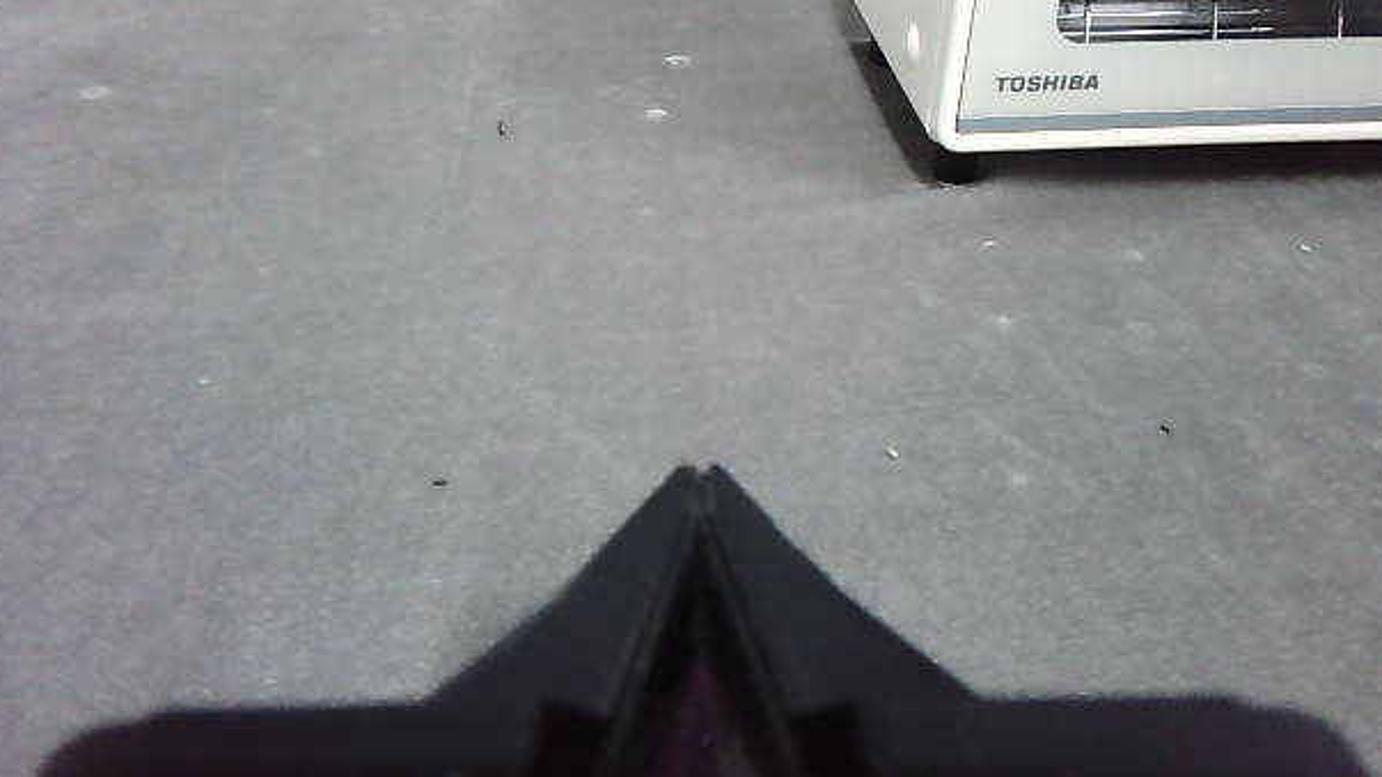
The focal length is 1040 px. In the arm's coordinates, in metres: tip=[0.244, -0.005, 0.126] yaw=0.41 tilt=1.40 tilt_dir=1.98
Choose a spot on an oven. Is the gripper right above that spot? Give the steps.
Oven: at (1096, 8)
Spot straight below the gripper: below the picture
Gap right in the picture ~ 0.150 m
Gap up in the picture ~ 0.305 m
Picture right, in the arm's axes = (cos(yaw), sin(yaw)) = (cos(0.41), sin(0.41)) = (0.917, 0.399)
Picture up, in the arm's axes = (-sin(yaw), cos(yaw)) = (-0.399, 0.917)
Move = gap right * picture right + gap up * picture up = 0.150 * (0.917, 0.399) + 0.305 * (-0.399, 0.917) = (0.016, 0.340) m
New position = tip + move = (0.244, -0.005) + (0.016, 0.340) = (0.260, 0.335) m
Length of the move = sqrt(0.016**2 + 0.340**2) = 0.340 m
Lined up (within 0.02 m)? 0.340 >= 0.02, so no
